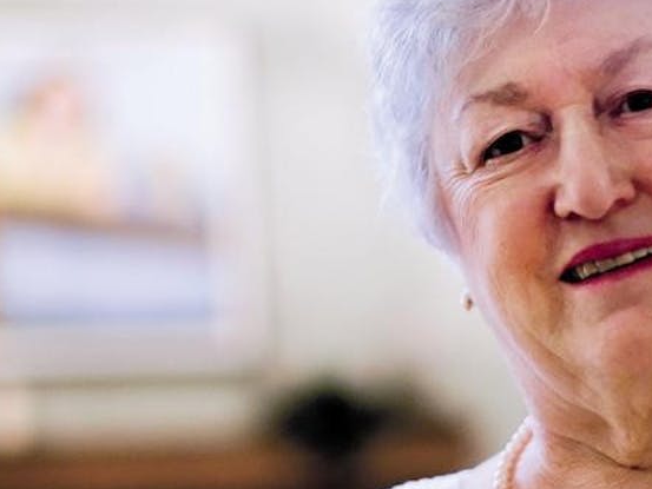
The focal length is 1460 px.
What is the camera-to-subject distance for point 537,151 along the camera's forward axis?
107cm

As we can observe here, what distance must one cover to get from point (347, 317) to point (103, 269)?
2.20 feet

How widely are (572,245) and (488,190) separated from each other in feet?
0.30

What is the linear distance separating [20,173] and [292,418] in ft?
3.18

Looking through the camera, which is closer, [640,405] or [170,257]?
[640,405]

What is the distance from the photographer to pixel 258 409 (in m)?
3.91

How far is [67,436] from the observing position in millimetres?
3889

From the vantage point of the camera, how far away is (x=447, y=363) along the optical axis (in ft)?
12.9

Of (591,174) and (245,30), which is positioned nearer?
(591,174)

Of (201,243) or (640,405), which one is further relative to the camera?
(201,243)

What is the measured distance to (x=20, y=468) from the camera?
366cm

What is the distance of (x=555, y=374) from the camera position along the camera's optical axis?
1.08 metres

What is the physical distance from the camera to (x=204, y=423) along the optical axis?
3911mm

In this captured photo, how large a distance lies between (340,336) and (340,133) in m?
0.56

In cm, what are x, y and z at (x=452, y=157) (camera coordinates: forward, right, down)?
(115, 10, -7)

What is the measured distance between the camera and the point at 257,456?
367 cm

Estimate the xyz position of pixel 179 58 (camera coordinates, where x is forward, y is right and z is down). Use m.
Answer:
(3.94, -0.39, -0.50)

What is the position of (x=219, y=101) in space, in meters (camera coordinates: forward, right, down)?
(3.94, -0.29, -0.38)

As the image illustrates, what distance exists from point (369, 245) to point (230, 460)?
723mm

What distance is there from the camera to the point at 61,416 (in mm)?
3898

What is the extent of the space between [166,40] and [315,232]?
0.66 m
